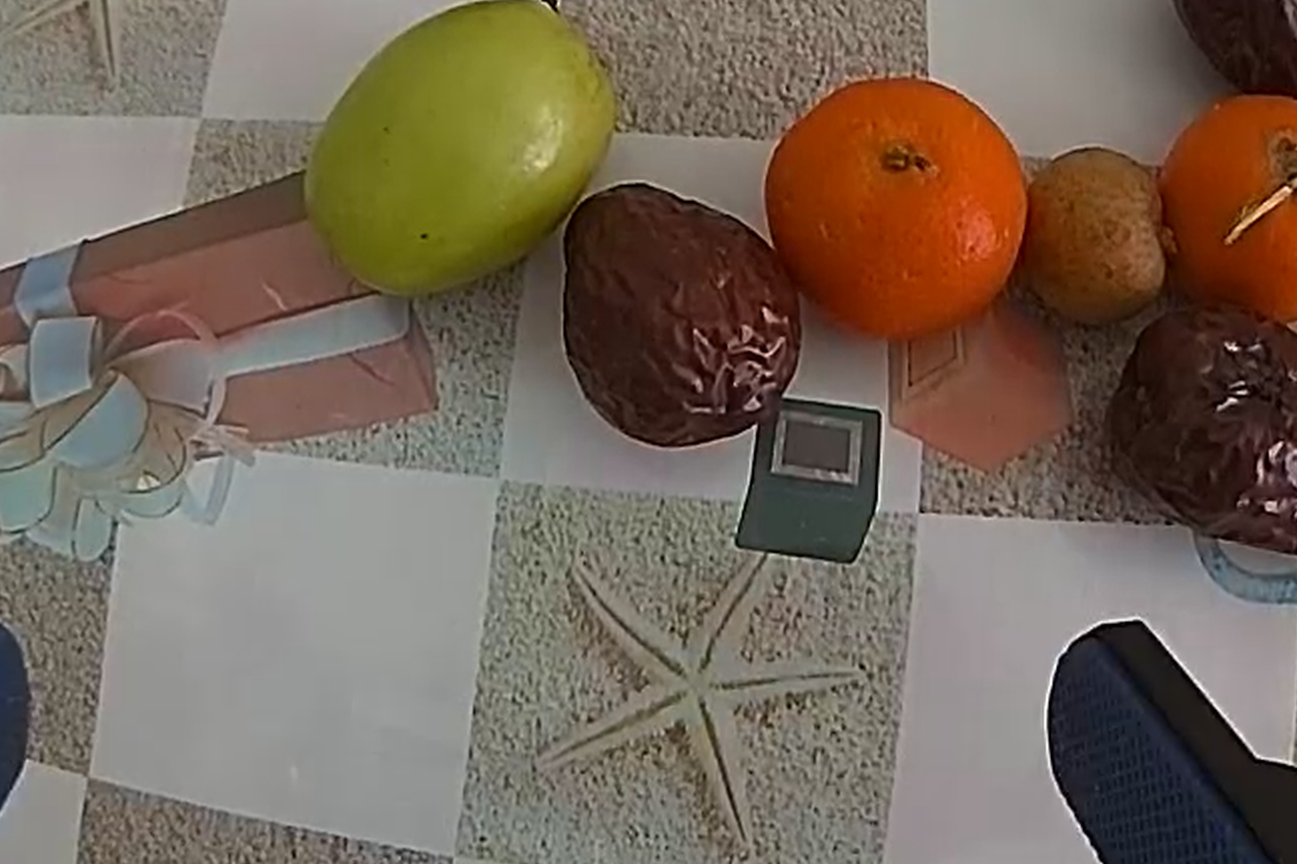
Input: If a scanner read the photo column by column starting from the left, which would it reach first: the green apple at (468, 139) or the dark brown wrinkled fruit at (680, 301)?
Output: The green apple.
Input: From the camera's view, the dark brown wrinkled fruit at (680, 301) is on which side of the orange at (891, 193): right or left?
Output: Left.
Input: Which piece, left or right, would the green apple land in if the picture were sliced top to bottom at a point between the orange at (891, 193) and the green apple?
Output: Left.
